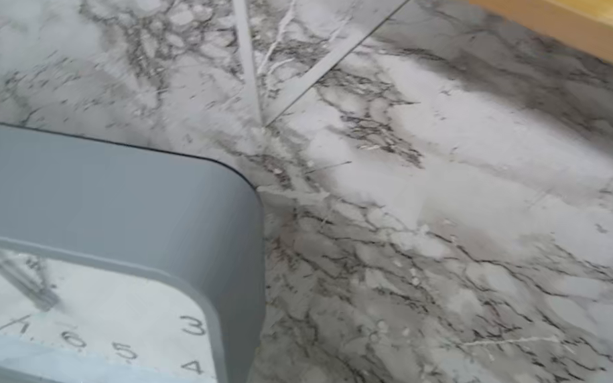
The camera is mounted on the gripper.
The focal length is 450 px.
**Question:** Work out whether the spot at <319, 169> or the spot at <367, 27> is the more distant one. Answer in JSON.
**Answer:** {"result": "spot at <367, 27>"}

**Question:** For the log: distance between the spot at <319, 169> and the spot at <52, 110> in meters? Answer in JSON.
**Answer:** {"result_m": 0.227}

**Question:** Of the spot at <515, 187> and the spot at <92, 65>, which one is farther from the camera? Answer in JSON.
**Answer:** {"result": "spot at <92, 65>"}

